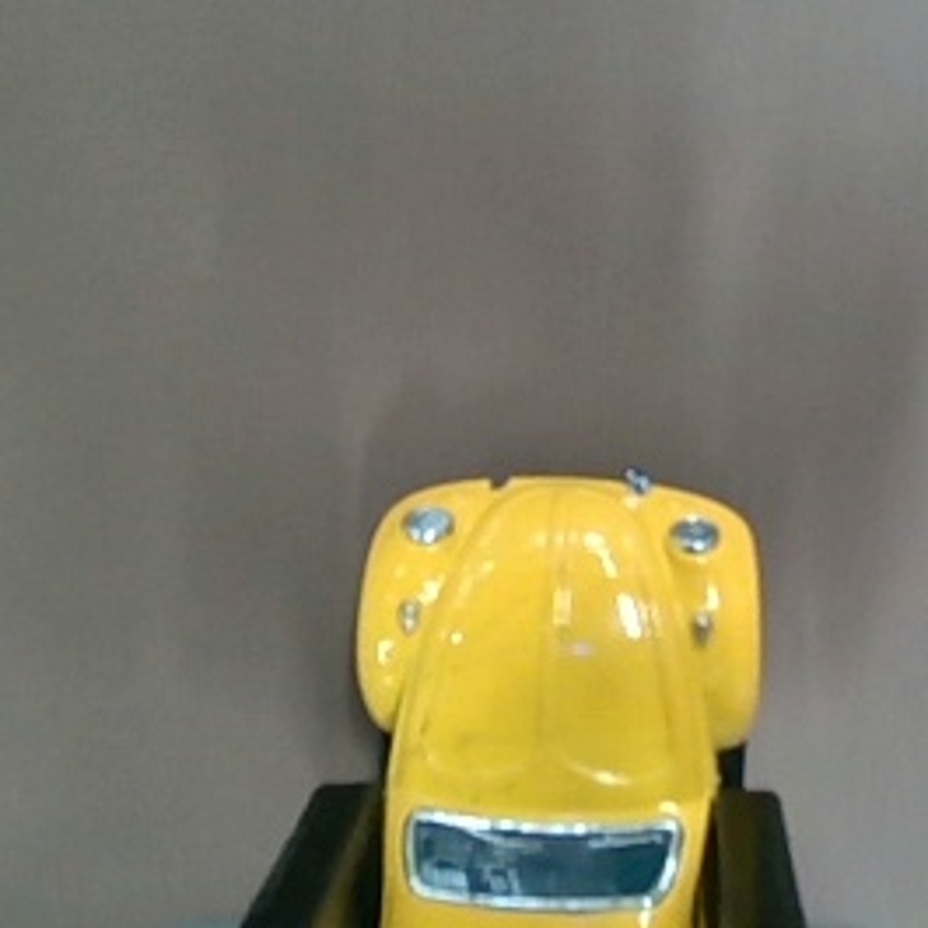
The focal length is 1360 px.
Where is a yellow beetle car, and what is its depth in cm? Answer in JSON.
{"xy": [558, 628], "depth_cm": 14.4}
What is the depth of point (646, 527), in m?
0.150
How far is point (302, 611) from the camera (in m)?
0.172
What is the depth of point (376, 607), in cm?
15.0
